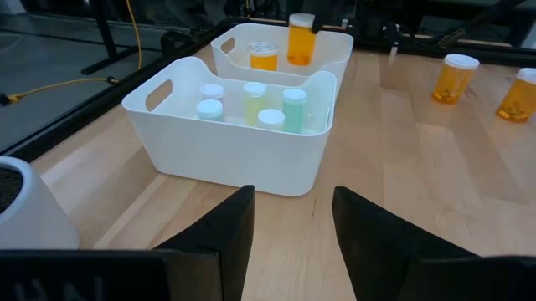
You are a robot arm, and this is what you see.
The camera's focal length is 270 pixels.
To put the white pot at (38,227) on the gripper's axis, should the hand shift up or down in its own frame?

down

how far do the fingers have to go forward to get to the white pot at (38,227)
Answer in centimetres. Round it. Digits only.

5

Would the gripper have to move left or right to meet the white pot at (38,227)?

left

